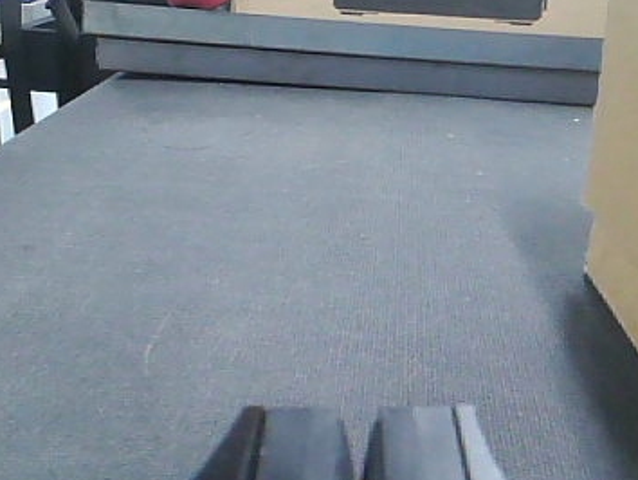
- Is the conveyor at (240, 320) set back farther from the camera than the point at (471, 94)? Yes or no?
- no
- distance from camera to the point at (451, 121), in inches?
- 35.1 in
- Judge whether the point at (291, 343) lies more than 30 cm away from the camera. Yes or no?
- yes
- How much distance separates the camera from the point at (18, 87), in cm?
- 141.9 cm
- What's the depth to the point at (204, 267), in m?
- 0.548 m
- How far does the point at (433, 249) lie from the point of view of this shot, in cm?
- 59.0 cm
